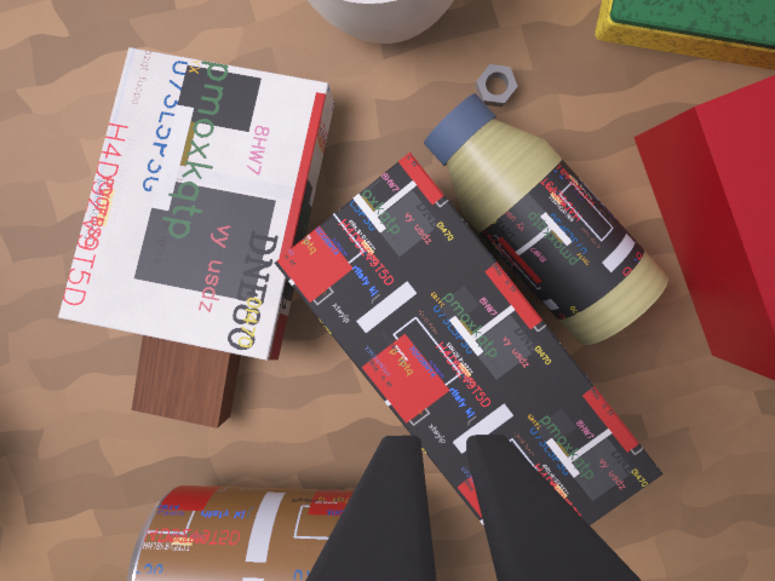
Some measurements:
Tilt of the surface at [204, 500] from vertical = 9°
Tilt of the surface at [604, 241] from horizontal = 25°
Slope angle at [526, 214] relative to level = 16°
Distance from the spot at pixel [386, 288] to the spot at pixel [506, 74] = 5in
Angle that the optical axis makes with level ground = 84°
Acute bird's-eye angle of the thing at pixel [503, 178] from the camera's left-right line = 47°
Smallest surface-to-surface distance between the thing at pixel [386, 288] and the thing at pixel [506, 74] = 2in
